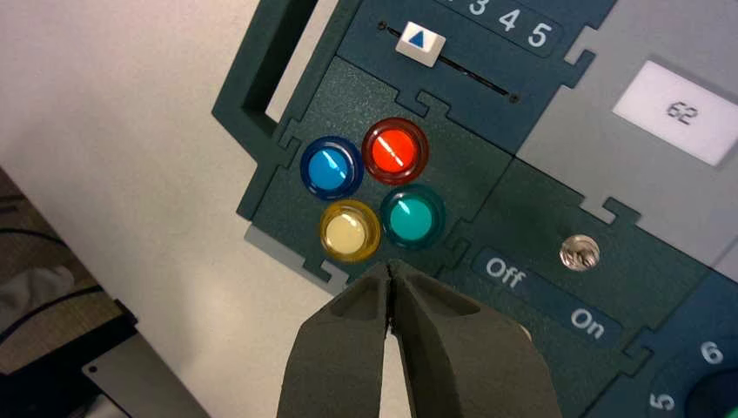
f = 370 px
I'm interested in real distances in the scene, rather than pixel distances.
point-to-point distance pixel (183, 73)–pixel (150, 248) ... 0.15 meters
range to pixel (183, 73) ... 0.29 meters
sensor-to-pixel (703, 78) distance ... 0.15 meters
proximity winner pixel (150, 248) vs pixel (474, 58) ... Pixel (474, 58)
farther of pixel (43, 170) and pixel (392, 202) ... Pixel (43, 170)
